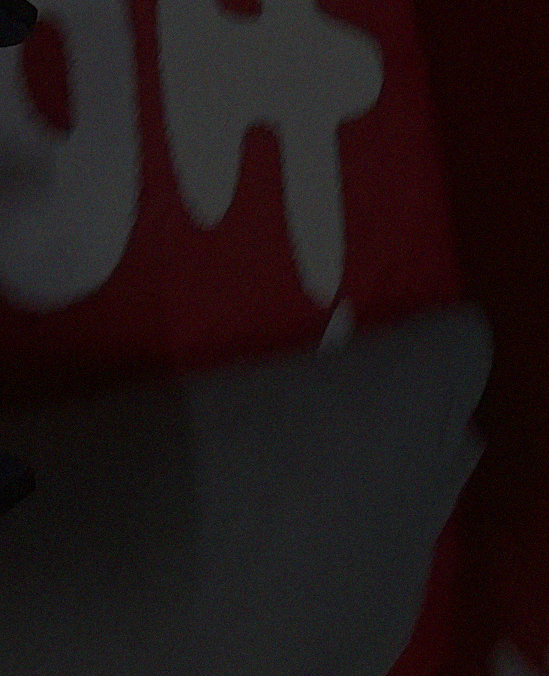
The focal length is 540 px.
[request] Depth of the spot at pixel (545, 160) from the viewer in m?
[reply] It's about 0.177 meters away.
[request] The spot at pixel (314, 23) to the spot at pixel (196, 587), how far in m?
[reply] The distance is about 0.232 meters.
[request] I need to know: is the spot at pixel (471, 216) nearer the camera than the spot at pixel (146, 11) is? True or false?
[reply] False
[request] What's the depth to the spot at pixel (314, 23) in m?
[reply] Roughly 0.209 meters.
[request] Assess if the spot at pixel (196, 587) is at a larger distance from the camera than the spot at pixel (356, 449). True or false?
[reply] False
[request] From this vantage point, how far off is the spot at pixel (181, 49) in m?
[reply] Its depth is about 0.186 meters.
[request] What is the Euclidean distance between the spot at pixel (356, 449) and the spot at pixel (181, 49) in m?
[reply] roughly 0.170 meters
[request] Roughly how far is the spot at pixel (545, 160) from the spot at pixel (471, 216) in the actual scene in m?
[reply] ~0.053 meters
